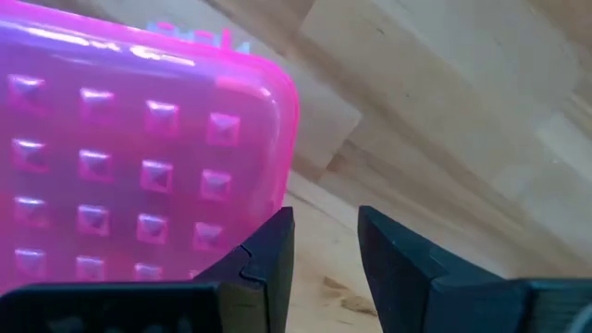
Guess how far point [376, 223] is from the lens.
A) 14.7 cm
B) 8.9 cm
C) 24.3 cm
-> B)
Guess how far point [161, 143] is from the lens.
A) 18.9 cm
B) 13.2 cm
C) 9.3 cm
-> C)
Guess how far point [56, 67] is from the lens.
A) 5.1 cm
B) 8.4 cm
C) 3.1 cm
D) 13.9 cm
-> B)
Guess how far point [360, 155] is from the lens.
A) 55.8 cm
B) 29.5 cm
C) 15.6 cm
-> C)
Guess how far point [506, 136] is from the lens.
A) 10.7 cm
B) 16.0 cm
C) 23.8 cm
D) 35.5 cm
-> B)
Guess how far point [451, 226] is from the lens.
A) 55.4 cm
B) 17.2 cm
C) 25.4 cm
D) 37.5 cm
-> B)
